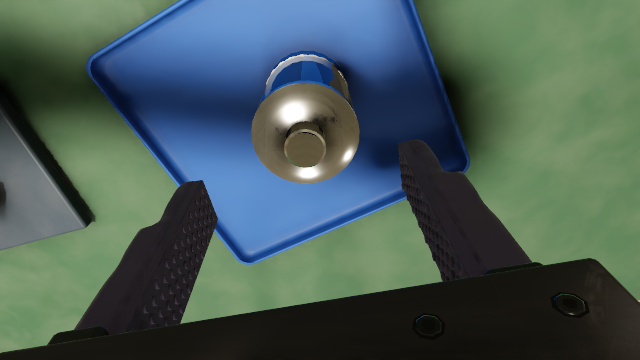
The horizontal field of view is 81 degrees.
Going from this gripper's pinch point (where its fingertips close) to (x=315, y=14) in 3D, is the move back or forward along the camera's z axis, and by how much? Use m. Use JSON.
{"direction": "forward", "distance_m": 0.093}

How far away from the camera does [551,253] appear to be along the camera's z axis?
13.82 inches

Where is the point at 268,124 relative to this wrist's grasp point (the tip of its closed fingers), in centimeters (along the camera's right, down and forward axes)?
(-1.9, -2.9, 3.6)

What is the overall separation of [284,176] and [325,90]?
0.052 m

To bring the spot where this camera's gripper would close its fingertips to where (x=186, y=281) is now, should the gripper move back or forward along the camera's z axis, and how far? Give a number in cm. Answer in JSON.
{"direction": "back", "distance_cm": 3.3}

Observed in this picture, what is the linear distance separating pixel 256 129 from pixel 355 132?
5.1 centimetres

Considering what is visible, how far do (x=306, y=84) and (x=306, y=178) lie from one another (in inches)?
1.99

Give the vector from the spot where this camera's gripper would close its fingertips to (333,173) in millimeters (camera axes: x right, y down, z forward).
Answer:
(14, -5, 54)

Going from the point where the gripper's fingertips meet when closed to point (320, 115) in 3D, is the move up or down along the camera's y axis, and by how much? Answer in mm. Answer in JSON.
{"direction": "up", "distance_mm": 33}

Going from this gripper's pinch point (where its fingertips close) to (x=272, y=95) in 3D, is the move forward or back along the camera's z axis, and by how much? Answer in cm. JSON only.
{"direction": "forward", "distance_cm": 3.3}

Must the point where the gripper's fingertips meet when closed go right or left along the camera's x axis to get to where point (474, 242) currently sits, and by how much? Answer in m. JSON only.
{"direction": "right", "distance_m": 0.043}

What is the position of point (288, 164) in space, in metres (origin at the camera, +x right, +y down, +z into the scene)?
(-0.017, -0.008, 0.199)

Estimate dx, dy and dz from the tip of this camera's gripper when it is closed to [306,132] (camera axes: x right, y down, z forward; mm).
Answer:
(0, -23, 25)

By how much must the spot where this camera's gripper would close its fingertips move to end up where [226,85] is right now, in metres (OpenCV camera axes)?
(-0.059, -0.068, 0.114)

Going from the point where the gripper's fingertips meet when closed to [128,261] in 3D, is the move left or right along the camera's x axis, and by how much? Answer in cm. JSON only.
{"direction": "left", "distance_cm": 4.9}

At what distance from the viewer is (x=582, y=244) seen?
347mm

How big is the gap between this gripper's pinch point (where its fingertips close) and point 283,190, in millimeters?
157

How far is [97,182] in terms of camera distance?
0.306 meters

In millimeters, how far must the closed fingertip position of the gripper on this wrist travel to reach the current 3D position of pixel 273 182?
155

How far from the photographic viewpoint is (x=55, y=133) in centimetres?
28.5
